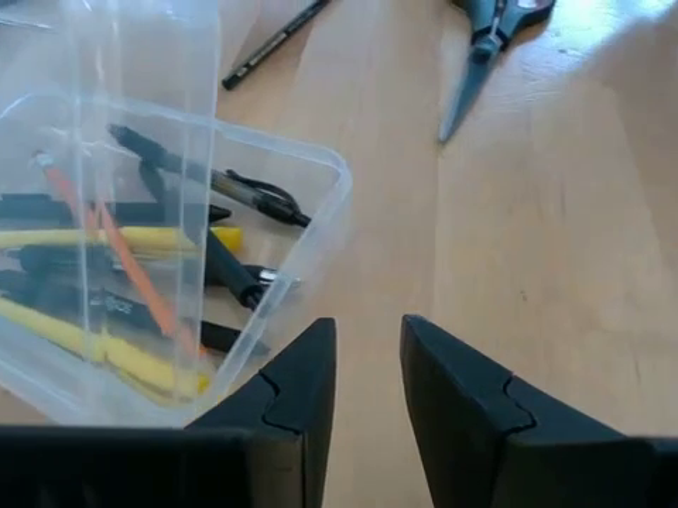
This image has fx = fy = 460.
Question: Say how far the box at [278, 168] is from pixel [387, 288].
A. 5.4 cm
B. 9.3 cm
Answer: B

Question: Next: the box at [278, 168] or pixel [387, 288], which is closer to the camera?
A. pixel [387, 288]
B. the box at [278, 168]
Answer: A

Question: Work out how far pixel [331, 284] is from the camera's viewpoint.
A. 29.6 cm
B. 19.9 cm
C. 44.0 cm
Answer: B

